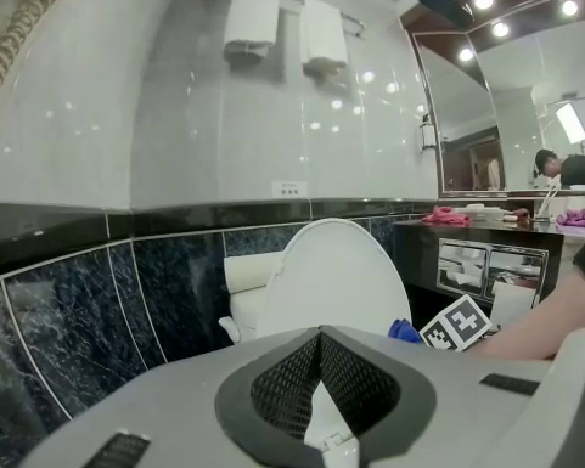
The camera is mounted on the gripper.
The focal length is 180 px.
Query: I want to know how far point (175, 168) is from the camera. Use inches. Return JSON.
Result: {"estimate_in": 15.7}
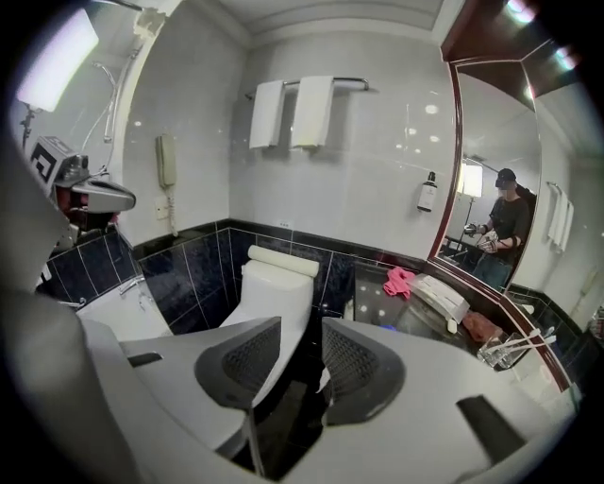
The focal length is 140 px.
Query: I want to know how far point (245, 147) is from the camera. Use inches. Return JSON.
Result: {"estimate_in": 26.4}
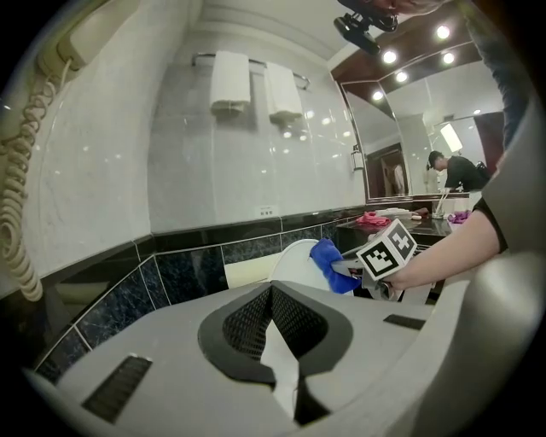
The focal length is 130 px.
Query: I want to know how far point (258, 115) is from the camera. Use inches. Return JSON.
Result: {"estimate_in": 17.9}
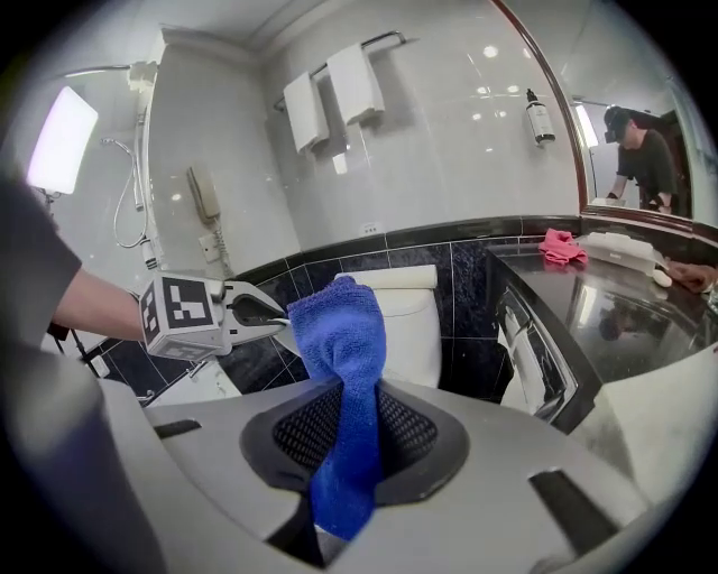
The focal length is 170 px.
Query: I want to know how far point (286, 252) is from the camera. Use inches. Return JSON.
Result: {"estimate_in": 29.9}
